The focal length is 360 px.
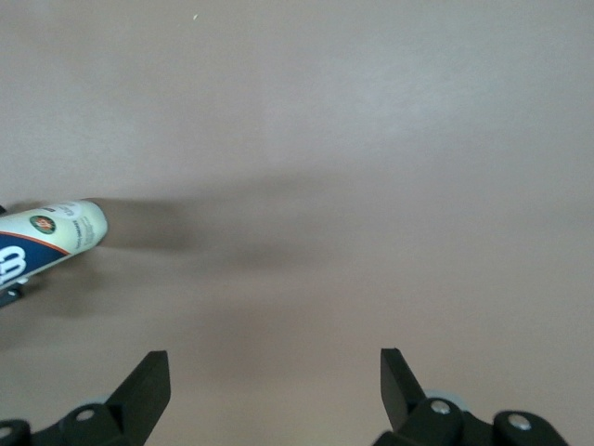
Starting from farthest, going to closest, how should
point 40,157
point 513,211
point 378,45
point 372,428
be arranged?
1. point 372,428
2. point 40,157
3. point 513,211
4. point 378,45

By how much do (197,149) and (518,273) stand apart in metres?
0.484

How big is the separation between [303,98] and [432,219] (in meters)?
0.240

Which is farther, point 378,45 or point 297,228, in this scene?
point 297,228

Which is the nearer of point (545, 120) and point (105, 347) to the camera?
point (545, 120)

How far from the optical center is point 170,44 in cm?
46.7

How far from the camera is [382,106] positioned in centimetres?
46.5

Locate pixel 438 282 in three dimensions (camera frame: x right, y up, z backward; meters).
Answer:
(0.201, -0.083, -0.517)

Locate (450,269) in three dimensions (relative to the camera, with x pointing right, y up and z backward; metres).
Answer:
(0.216, -0.065, -0.511)

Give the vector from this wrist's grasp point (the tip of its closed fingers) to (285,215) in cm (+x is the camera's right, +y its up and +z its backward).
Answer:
(-0.9, 7.3, -34.7)

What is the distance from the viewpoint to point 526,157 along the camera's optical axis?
1.528 feet

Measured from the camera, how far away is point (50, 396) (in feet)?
2.029

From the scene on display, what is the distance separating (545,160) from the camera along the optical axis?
464mm

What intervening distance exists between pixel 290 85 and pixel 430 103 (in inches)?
7.19

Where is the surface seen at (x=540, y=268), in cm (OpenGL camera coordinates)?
(33.9, -6.2, -50.0)

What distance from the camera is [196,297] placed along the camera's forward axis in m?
0.553

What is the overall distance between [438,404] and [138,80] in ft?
1.702

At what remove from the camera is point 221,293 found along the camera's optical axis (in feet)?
1.795

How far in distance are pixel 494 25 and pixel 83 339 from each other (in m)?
0.748

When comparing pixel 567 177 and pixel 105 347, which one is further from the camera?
pixel 105 347

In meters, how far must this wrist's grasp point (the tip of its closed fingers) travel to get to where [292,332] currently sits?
0.404

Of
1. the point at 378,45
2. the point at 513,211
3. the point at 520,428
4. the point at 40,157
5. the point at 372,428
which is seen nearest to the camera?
the point at 520,428

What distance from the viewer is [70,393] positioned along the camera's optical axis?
0.615 metres

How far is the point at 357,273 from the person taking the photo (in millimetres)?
523

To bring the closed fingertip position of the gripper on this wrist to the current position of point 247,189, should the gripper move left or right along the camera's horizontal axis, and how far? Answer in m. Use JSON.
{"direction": "left", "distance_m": 0.062}

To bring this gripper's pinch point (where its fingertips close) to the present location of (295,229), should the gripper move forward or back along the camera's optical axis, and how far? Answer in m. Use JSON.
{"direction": "forward", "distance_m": 0.351}

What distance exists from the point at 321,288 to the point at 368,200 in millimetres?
147
